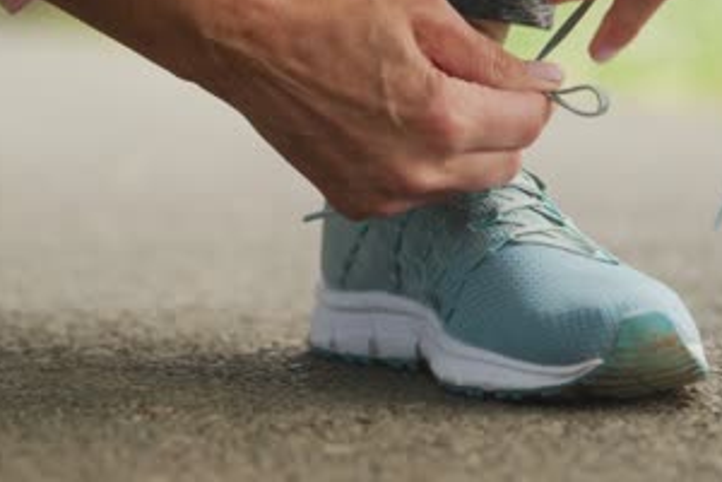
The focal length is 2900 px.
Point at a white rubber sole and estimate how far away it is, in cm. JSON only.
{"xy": [496, 372], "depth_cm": 145.0}
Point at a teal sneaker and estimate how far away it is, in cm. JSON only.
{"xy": [499, 300], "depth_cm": 147.2}
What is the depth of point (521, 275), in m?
1.48
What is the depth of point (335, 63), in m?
1.35
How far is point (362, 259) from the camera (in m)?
1.59
